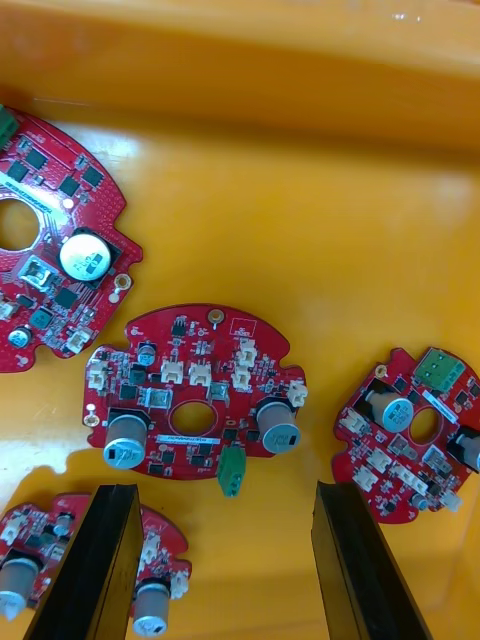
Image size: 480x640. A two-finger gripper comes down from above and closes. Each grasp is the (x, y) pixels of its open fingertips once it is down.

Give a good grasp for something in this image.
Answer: [[84, 201], [92, 307]]

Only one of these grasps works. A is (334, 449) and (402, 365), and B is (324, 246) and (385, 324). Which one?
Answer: A

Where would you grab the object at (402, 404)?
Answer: [[345, 386], [395, 435]]

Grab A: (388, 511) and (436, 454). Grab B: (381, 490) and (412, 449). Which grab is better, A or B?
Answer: A

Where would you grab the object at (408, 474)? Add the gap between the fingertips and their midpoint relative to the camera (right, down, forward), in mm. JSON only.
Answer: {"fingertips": [[379, 521], [439, 436]], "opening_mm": 51, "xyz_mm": [89, 84, 193]}

